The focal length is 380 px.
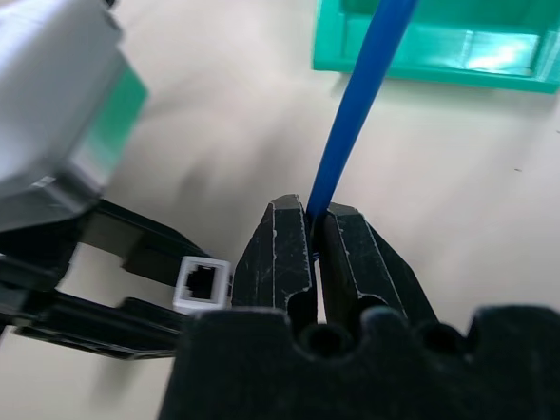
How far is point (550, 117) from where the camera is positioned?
19.3 cm

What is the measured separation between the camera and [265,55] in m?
0.243

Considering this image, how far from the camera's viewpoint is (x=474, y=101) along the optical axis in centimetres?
20.4

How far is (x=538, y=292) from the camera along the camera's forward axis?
158 mm

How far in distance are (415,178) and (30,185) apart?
16.9 cm

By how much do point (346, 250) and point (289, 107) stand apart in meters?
0.159

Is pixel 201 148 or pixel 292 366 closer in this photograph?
pixel 292 366

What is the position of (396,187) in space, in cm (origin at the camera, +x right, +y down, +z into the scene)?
(5.8, -1.1, 18.7)

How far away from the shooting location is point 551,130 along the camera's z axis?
0.190 metres

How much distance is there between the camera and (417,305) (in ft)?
0.223

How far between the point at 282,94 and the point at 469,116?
0.106 m

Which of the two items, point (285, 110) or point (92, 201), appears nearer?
point (92, 201)

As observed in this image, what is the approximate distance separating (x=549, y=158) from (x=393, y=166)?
0.076 metres

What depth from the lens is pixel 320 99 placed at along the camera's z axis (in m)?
0.221

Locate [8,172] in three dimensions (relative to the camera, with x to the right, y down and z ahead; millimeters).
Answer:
(-40, -6, 55)

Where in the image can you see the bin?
(438, 47)

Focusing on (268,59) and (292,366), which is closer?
(292,366)

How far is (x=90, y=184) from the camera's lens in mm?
64
